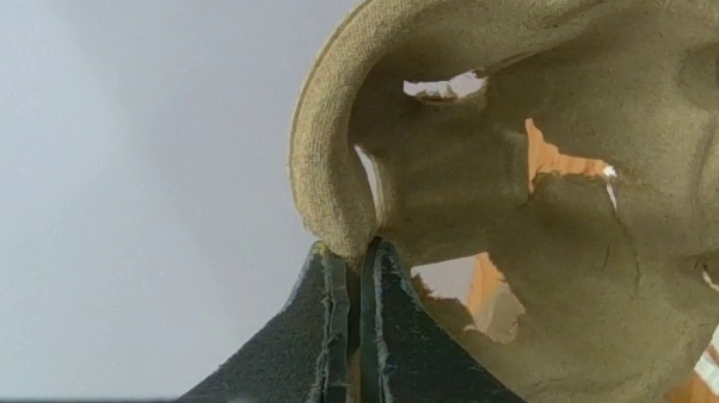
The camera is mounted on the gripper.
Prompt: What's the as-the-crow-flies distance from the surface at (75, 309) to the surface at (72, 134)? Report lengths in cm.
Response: 15.3 cm

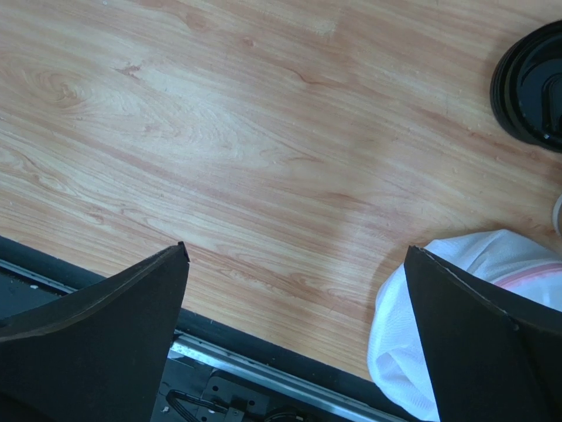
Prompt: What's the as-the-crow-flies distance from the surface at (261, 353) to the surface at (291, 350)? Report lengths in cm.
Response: 3.1 cm

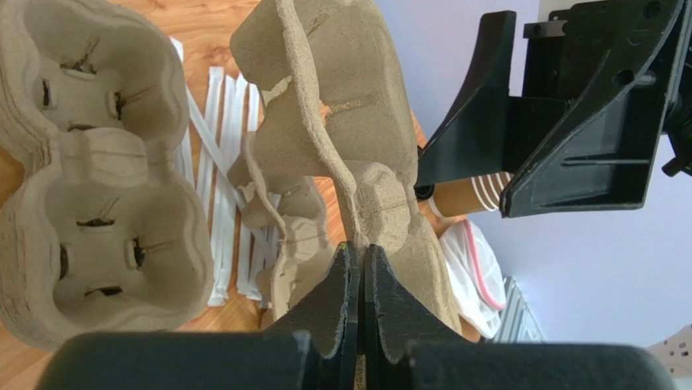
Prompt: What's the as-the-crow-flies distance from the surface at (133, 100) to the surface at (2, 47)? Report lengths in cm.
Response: 8.4 cm

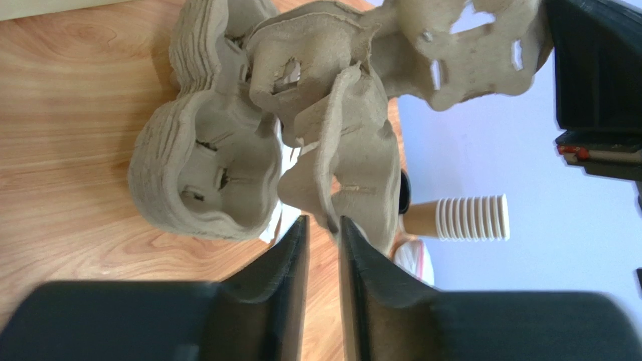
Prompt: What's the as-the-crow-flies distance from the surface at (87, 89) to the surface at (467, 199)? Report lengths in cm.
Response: 63.8 cm

